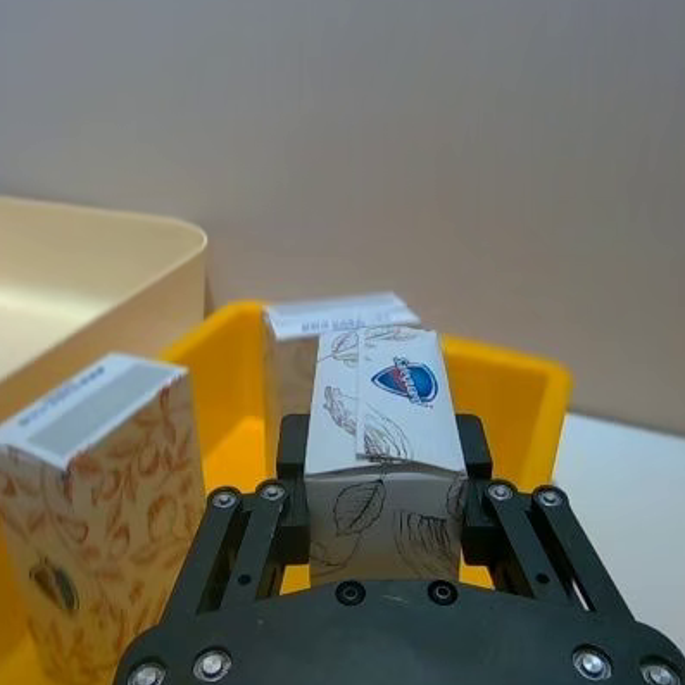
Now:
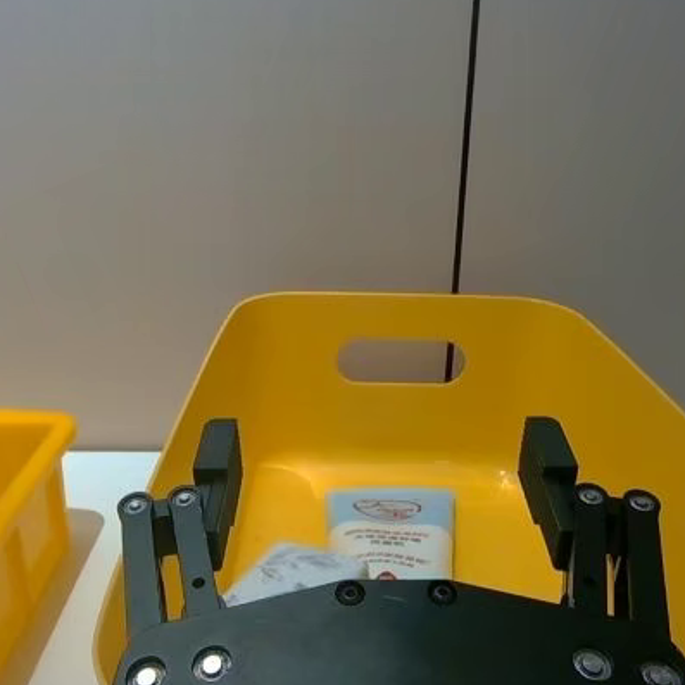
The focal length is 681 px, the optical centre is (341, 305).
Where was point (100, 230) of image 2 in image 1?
[599, 157]
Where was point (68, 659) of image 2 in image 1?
hidden
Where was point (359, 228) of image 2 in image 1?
out of view
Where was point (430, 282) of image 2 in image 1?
out of view
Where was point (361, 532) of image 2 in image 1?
out of view
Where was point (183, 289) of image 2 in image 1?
[683, 238]
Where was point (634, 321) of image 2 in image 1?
out of view
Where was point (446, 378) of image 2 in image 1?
out of view
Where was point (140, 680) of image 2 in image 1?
on the gripper
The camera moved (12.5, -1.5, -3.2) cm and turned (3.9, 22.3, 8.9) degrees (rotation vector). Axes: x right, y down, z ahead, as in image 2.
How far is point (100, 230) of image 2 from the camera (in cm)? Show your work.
In image 1: (599, 157)
Lens distortion: small
With the camera's turn undone = (599, 157) rotated by (-3.9, -22.3, -8.9) degrees = (302, 197)
Disparity in x = 302 - 100 = 202 px
Pixels from centre = 302 - 341 = -39 px
Depth = (focal length × move right - pixels from centre × move ahead) / disparity = (681 × 12.5 - (-39) × (-3.2)) / 202 = (8512.5 - 124.8) / 202 = 8387.7 / 202 = 41.5 cm
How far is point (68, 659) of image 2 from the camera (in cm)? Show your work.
In image 1: hidden, so can't triangulate
Depth by eye ≈ 30.0 cm
